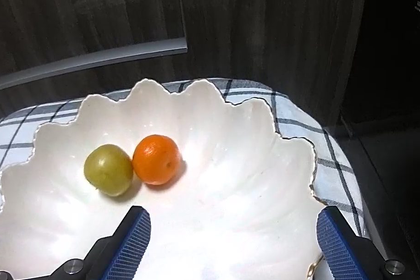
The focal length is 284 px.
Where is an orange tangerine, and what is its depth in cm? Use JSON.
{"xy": [156, 159], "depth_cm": 24.3}
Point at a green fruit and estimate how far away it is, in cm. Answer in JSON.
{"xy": [108, 169], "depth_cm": 23.6}
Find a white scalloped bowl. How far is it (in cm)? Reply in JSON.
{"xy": [55, 215], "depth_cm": 22.7}
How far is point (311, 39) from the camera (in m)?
0.636
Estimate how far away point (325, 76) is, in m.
0.719
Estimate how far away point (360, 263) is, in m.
0.070
